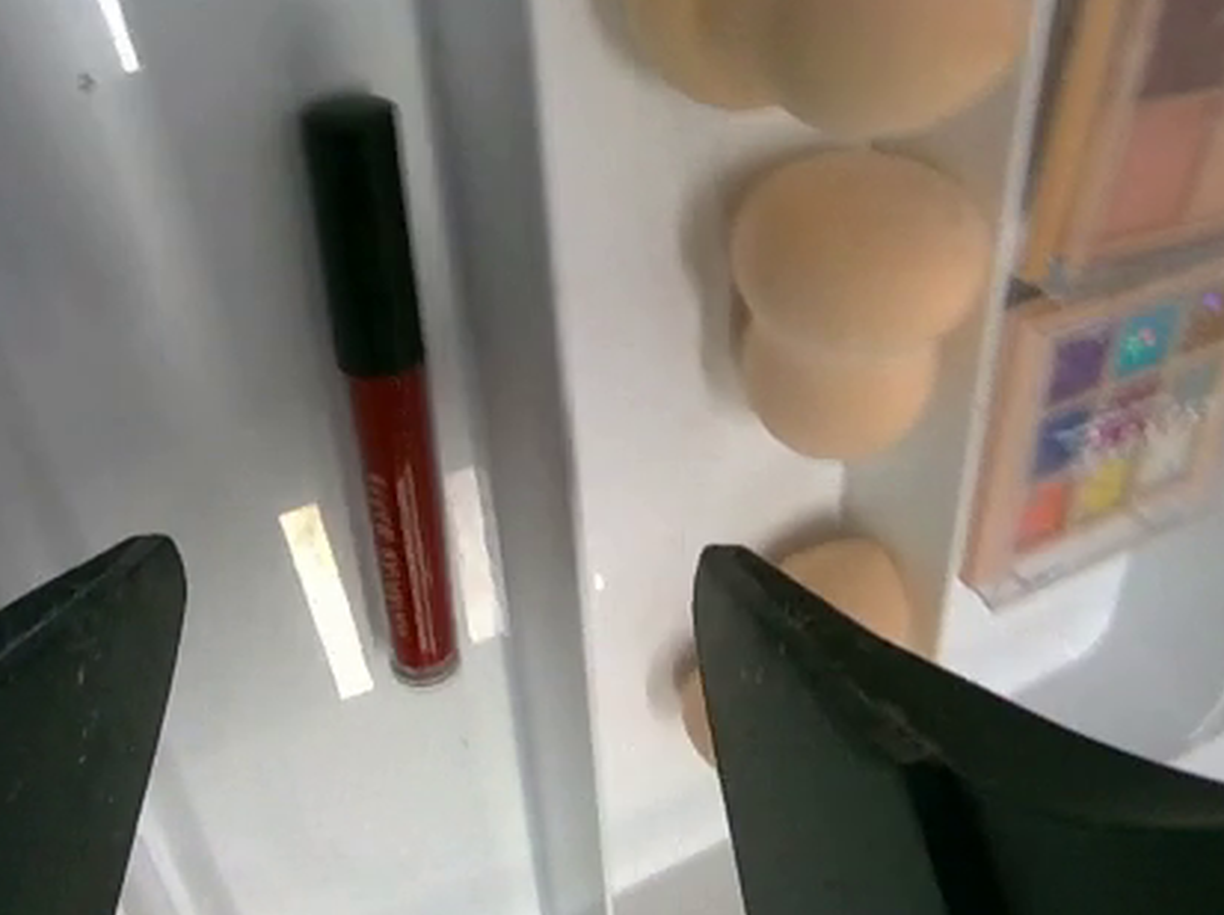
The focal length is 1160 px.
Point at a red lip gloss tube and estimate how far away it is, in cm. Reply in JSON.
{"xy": [351, 137], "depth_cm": 15.1}
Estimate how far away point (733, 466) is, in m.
0.23
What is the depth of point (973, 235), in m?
0.18
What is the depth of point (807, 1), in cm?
13.6
